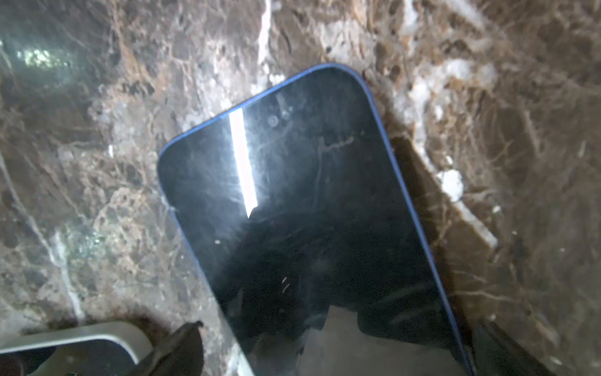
the white-edged phone near x=66, y=357 vs point x=237, y=167 nearer: Point x=237, y=167.
the blue-edged phone near x=304, y=211 camera distance: 0.092 m.
range to point x=337, y=329: 0.101 m.
range to point x=433, y=359: 0.095 m.
Euclidean point x=237, y=167–the white-edged phone near x=66, y=357: 0.096 m.
